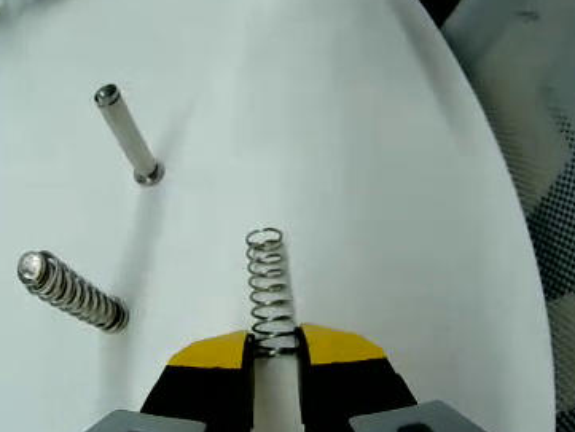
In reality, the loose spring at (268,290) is 1.7 centimetres wide.
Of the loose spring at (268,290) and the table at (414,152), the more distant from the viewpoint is the table.
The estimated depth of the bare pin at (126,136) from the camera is 14.5 centimetres.
